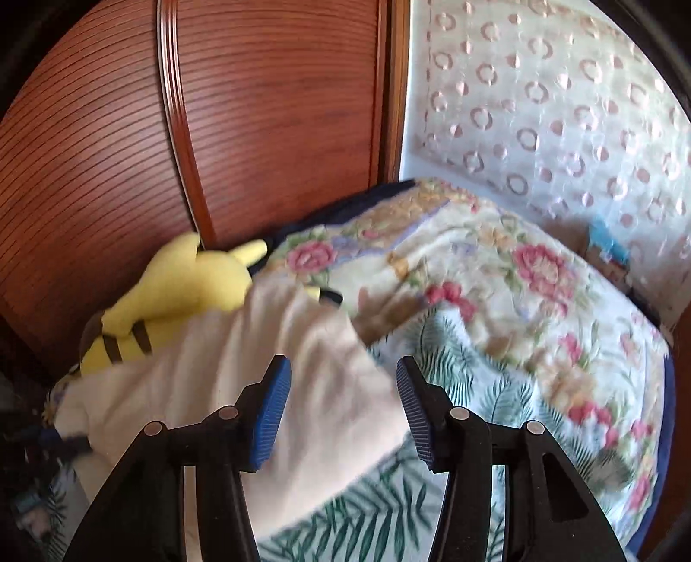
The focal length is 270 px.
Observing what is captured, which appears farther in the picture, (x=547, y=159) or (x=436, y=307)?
(x=547, y=159)

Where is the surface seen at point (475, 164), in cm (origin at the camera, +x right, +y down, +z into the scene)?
(76.7, -75.6, 129.3)

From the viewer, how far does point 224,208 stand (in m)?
0.62

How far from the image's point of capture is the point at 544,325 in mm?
523

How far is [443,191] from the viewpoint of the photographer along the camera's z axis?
911 mm

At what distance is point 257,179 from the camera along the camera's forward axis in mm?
643

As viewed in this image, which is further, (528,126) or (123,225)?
(528,126)

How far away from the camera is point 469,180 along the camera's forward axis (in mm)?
1377

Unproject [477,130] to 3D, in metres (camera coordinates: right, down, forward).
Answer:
(0.747, -0.921, 1.162)

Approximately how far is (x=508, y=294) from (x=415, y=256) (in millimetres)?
270

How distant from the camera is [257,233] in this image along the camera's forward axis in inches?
29.16

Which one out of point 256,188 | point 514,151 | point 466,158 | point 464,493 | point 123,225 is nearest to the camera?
point 464,493

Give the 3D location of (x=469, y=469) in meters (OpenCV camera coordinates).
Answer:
(0.030, 0.042, 0.049)

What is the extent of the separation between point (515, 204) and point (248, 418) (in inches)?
64.22

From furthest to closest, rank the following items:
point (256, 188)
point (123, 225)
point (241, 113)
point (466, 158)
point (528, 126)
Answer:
1. point (466, 158)
2. point (528, 126)
3. point (256, 188)
4. point (241, 113)
5. point (123, 225)

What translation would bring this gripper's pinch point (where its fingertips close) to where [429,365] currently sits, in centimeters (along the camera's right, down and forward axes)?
(13.8, 8.0, 28.3)

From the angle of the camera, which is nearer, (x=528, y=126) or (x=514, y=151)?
(x=528, y=126)

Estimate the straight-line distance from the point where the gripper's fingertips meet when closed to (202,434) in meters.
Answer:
0.08

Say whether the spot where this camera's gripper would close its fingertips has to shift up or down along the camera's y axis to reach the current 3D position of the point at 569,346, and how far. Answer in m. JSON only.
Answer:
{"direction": "down", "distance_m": 0.091}

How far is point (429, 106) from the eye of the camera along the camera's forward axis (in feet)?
4.16

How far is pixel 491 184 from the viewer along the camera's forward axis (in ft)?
4.22

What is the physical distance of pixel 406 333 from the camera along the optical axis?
46.2 centimetres

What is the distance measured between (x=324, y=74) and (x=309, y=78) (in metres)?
0.05

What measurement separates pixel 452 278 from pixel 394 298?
0.570ft

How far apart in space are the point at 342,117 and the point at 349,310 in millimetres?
618

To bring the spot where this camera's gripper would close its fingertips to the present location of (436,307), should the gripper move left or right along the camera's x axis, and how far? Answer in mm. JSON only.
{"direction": "right", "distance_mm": 179}

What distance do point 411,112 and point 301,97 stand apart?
1156 millimetres
